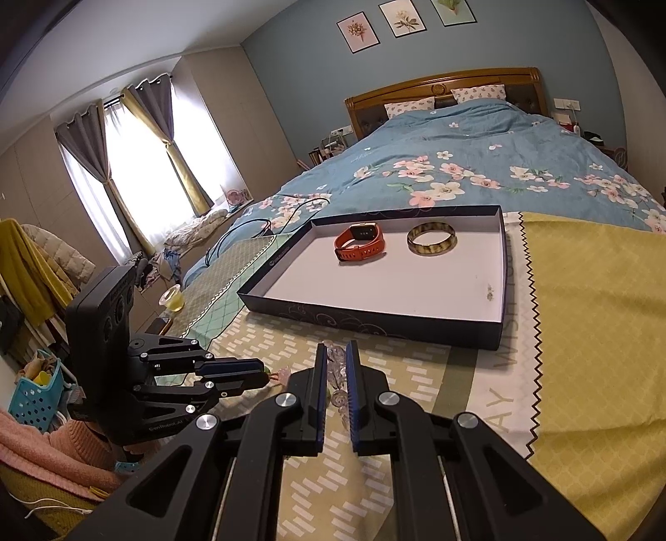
How far is the surface at (x=406, y=420) from me, looking through this camera (centimetres)? Number only.

7

Would you say the surface at (x=181, y=152) or the blue floral duvet at (x=479, y=167) is farther from the camera?

surface at (x=181, y=152)

Can you tell me which is farther away, the surface at (x=341, y=182) or the surface at (x=310, y=122)?

surface at (x=310, y=122)

What distance separates the surface at (x=406, y=420) from the blue floral duvet at (x=479, y=167) (centimetres)? Number only.

87

Under 10cm from the camera, the surface at (x=456, y=443)?

Yes.

How far is the surface at (x=133, y=171) from me, looking through this camera (centimetres)? Number only.

170

How far away does the surface at (x=224, y=181) sit from the point where this was shot (centimetres)? Number only.

247

What is the direct line distance between the surface at (x=224, y=181) and the surface at (x=310, y=122) (centimetres)? Number only.

116

